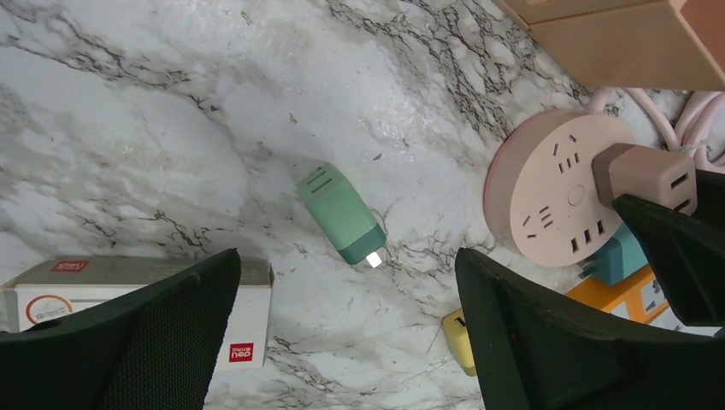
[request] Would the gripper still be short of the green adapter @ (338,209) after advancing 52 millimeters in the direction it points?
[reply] No
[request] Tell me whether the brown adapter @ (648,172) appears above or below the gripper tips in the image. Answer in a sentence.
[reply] In the image, the brown adapter @ (648,172) is above the gripper tips.
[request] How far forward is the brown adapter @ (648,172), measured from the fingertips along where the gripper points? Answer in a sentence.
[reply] The brown adapter @ (648,172) lies ahead of the gripper tips, along the gripper axis, by 66 millimeters.
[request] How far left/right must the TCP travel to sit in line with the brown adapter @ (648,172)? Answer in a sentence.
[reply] Compared with the fingertips, the brown adapter @ (648,172) sits off to the side by 168 millimeters right.
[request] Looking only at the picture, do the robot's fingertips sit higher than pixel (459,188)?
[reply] No.
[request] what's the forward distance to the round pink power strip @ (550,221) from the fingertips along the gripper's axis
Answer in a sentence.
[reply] Moving straight along its axis, the tool tip reaches the level of the round pink power strip @ (550,221) after 71 millimeters.
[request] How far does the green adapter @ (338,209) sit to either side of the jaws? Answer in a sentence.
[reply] The left/right gap between the gripper fingers and the green adapter @ (338,209) measures 6 millimeters left.
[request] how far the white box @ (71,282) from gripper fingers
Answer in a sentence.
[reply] The gap between the jaw tips and the white box @ (71,282) is about 132 millimeters.
